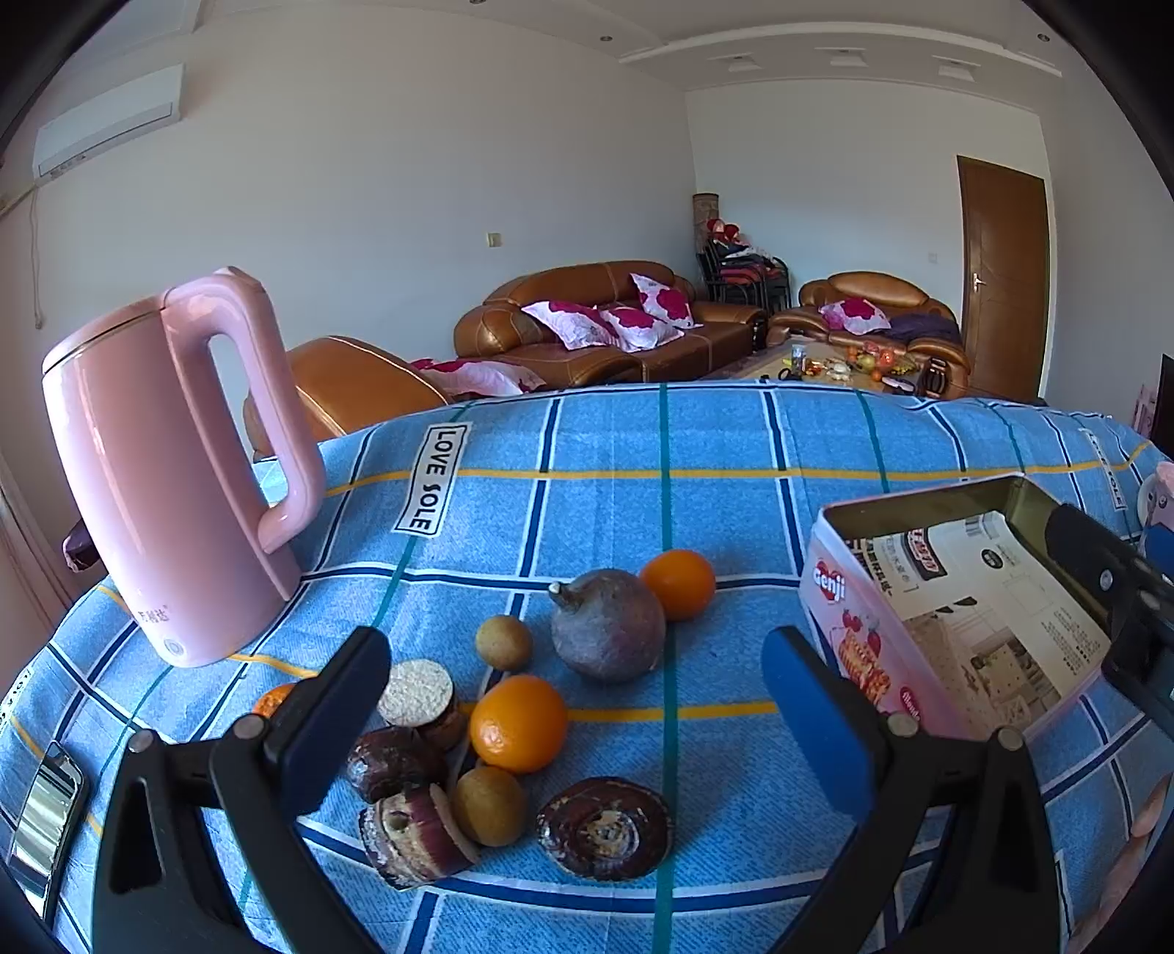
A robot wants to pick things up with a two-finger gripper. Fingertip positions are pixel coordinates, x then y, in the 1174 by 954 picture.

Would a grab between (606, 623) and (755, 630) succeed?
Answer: No

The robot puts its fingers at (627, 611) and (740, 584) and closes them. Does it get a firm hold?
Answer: No

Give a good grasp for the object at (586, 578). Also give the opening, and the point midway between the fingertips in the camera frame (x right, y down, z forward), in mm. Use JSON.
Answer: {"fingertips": [[529, 636], [690, 621]], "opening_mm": 68, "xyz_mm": [15, 53, 179]}

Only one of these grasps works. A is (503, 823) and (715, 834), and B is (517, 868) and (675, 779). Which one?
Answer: B

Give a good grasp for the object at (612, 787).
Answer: [[511, 850], [700, 816]]

